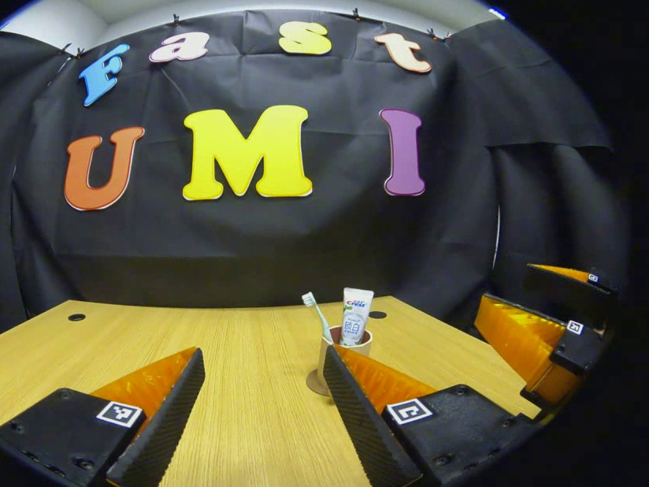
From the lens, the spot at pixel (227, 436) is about 0.13 metres away.
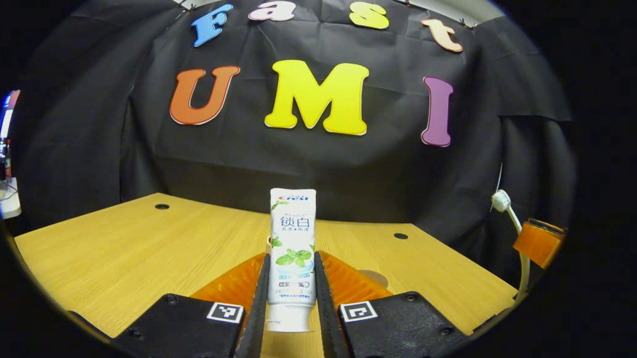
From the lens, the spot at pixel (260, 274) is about 0.11 metres away.
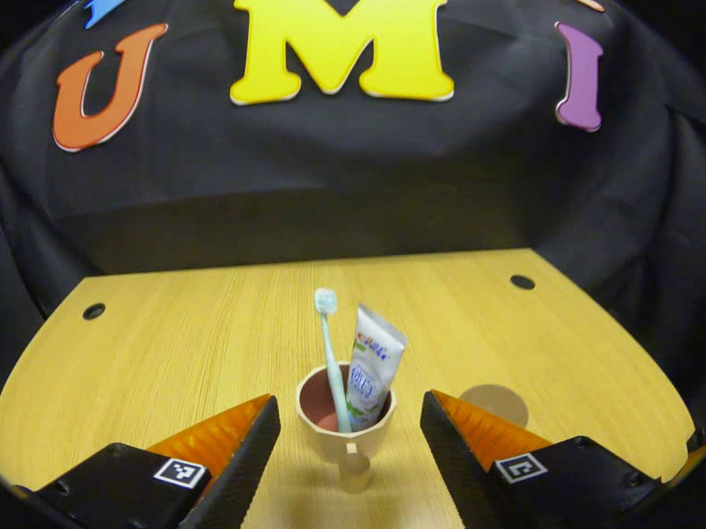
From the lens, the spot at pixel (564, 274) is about 0.61 metres away.
